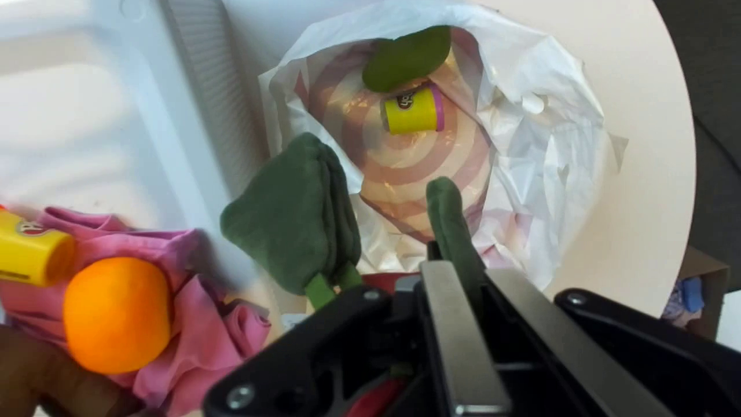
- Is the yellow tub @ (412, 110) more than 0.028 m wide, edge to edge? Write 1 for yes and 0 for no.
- 1
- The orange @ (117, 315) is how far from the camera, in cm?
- Approximately 26.0 cm.
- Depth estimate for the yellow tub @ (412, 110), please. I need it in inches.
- Approximately 16.6 in.
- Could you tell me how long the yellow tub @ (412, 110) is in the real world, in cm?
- Approximately 6.2 cm.
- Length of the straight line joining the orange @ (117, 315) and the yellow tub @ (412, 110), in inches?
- Approximately 11.9 in.
